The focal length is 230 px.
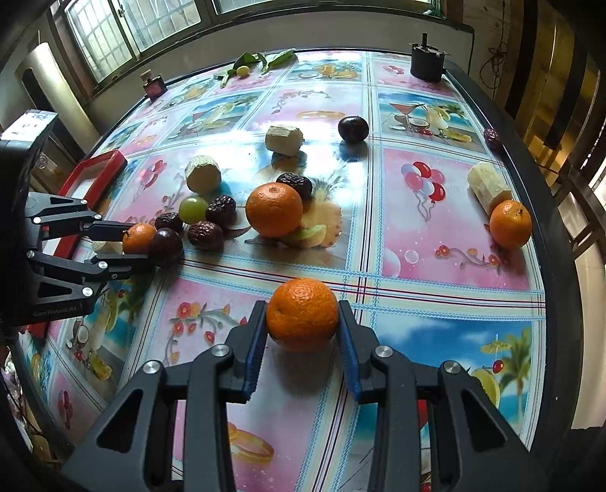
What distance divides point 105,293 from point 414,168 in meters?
0.31

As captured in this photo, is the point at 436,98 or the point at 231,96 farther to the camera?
the point at 231,96

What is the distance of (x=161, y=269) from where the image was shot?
165 mm

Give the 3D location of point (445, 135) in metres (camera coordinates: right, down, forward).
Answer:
(0.157, -0.123, 0.194)

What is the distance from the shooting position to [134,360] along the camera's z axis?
0.426 feet

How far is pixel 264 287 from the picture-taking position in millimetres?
146

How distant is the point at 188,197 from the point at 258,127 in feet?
0.41

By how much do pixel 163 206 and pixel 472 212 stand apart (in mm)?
279

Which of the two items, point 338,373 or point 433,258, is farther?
point 433,258

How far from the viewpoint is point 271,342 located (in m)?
0.13

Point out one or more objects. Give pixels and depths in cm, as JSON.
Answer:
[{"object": "larger orange", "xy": [274, 209], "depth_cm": 13.8}]

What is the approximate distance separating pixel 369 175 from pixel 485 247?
10.9cm

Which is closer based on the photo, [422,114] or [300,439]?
[300,439]

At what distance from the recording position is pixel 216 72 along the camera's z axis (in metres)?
0.42

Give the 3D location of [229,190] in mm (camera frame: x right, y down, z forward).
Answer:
(-62, -51, 193)

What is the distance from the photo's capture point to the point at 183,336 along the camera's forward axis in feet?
0.45

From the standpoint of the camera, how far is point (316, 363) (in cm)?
11.8

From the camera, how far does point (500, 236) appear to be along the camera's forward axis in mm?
120
